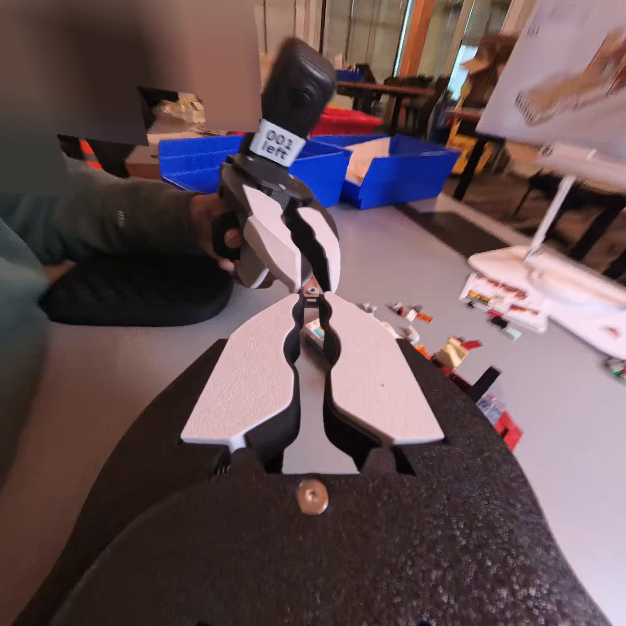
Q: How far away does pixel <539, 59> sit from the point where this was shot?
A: about 12.3 inches
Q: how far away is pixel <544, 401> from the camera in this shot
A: about 9.5 inches
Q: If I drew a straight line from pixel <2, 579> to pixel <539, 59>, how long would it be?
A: about 24.9 inches
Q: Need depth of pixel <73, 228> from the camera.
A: about 11.6 inches
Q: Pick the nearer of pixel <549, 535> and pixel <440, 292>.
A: pixel <549, 535>
